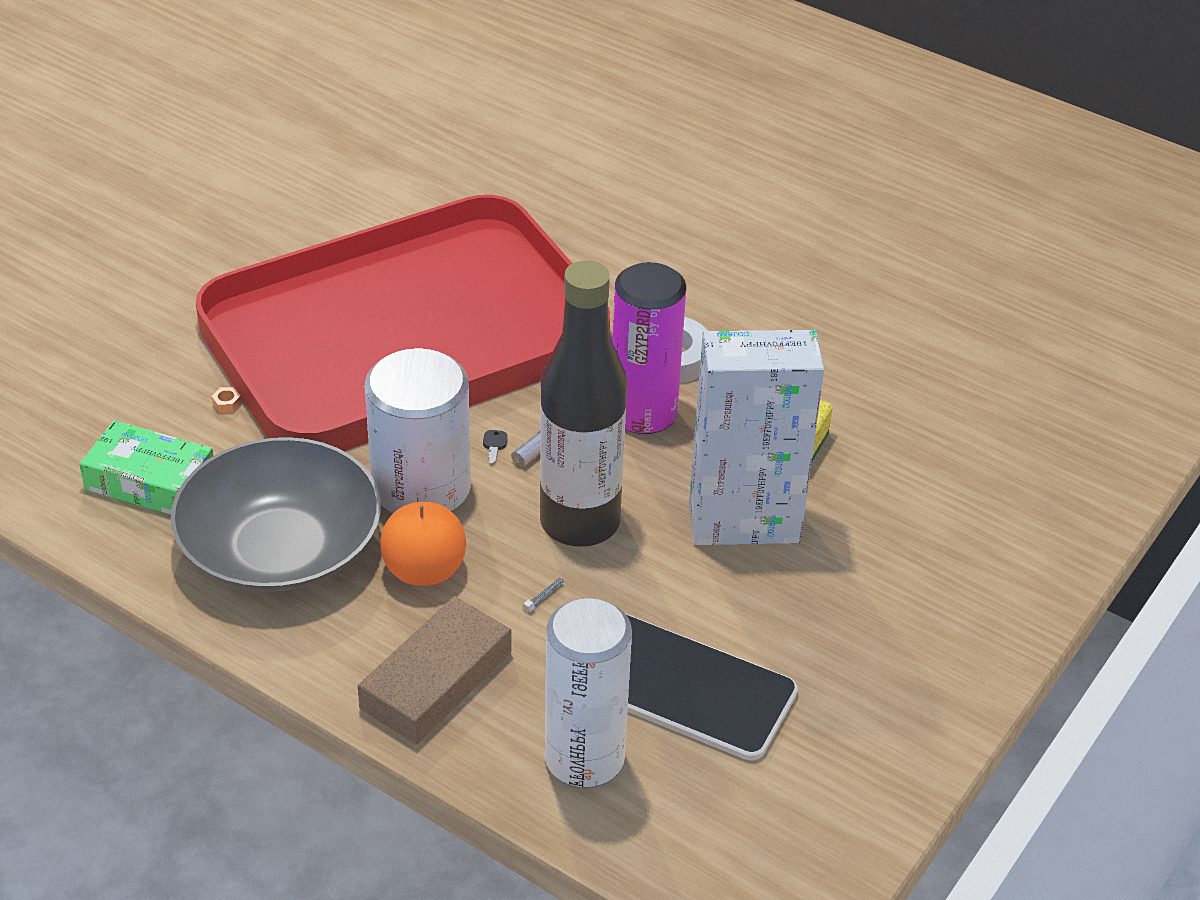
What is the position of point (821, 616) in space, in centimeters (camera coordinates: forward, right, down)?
(146.3, 15.7, 11.8)

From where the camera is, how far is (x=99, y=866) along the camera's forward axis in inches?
79.13

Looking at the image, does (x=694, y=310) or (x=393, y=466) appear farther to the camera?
(x=694, y=310)

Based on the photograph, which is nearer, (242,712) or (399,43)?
(399,43)

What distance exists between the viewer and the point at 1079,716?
3.998 ft

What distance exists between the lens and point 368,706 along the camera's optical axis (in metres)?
1.381

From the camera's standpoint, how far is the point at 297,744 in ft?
6.968

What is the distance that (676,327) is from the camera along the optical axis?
5.007ft

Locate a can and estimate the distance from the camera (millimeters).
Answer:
[419, 429], 1453 millimeters

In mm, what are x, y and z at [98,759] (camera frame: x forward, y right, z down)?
(2103, -512, 316)

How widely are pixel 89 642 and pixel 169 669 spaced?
0.321ft

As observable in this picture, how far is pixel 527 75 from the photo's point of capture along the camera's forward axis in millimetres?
1947

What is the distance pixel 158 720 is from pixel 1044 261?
1.022 meters

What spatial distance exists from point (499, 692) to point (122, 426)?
0.370 meters

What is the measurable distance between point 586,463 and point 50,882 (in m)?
0.861

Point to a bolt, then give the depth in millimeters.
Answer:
(542, 595), 1463 millimeters

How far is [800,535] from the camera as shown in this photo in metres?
1.508

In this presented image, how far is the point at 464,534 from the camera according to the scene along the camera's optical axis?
1464 millimetres

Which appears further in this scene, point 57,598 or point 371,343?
point 57,598
